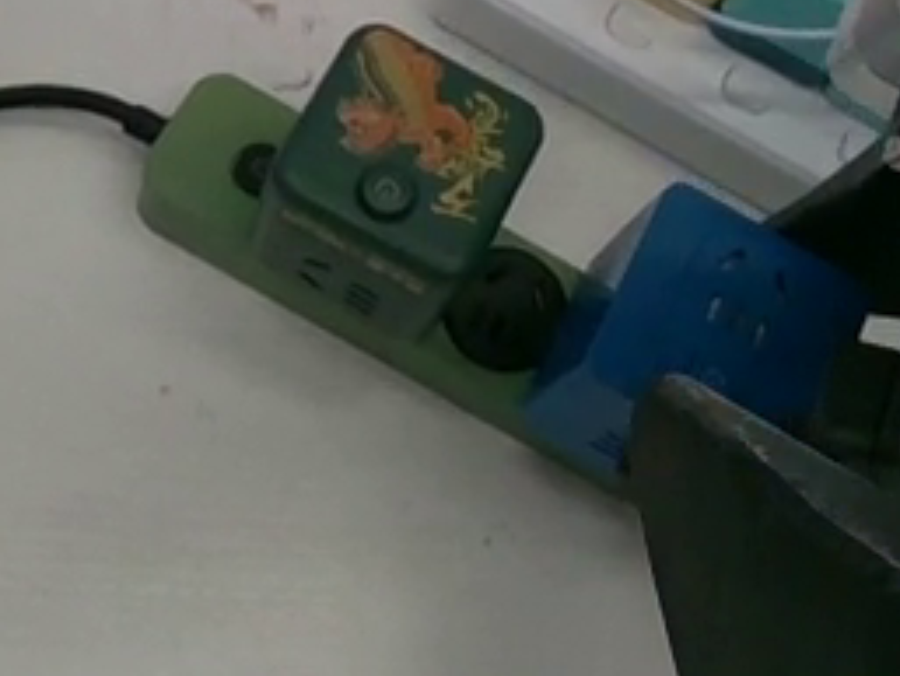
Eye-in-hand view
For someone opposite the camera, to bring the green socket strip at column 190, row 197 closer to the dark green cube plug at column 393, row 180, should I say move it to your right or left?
left
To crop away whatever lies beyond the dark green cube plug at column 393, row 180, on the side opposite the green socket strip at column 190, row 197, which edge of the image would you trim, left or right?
right
